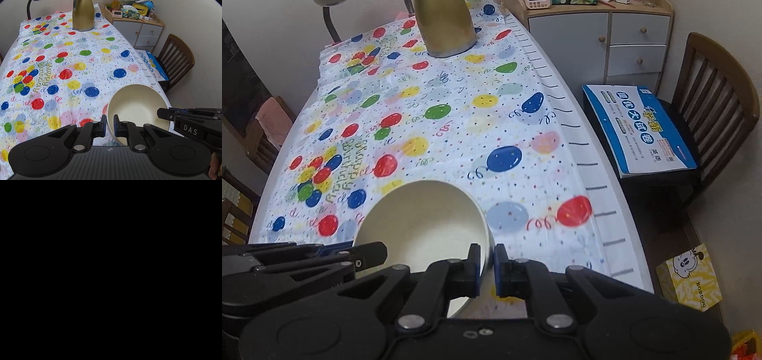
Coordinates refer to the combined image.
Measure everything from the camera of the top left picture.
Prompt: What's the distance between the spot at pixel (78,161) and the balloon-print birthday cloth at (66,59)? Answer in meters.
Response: Approx. 0.420 meters

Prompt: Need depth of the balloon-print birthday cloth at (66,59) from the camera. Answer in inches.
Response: Approx. 15.4 inches

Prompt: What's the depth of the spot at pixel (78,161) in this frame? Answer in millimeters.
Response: Approx. 47 millimeters

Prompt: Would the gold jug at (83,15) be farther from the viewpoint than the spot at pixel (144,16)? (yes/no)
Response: No

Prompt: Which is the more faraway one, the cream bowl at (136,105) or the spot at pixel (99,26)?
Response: The spot at pixel (99,26)

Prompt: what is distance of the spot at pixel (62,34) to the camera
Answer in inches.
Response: Approx. 18.7 inches

